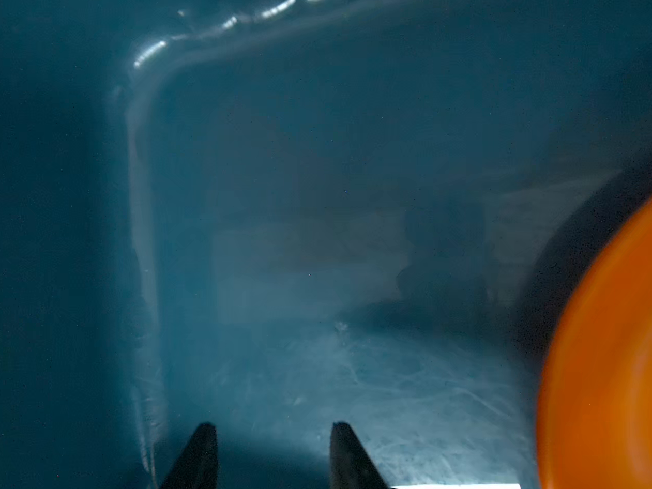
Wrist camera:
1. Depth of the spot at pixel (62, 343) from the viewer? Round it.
about 12 centimetres
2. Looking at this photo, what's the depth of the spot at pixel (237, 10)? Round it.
about 11 centimetres
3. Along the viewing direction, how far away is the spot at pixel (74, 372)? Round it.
about 12 centimetres
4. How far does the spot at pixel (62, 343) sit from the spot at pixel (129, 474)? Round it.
about 7 centimetres
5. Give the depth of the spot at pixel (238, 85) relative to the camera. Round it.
about 12 centimetres
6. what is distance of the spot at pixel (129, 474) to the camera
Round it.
about 14 centimetres
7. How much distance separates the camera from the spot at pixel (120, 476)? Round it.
about 14 centimetres
